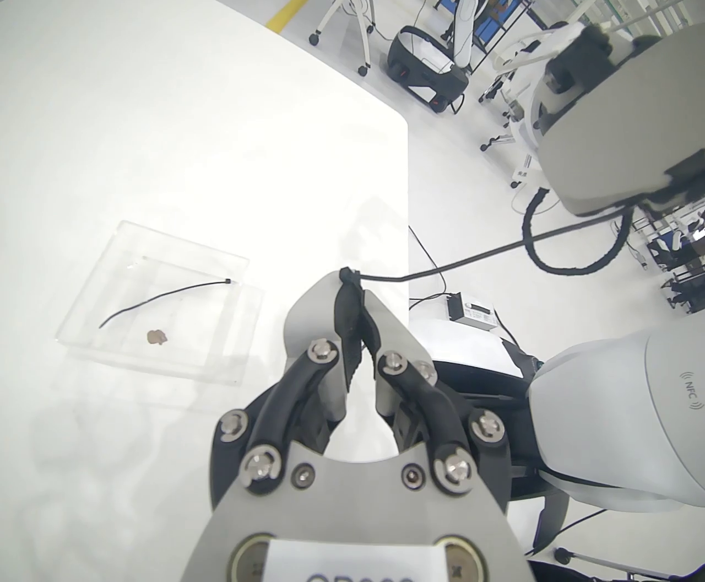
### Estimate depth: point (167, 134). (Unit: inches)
10.7 in

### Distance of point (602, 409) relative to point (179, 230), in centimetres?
52.4 cm

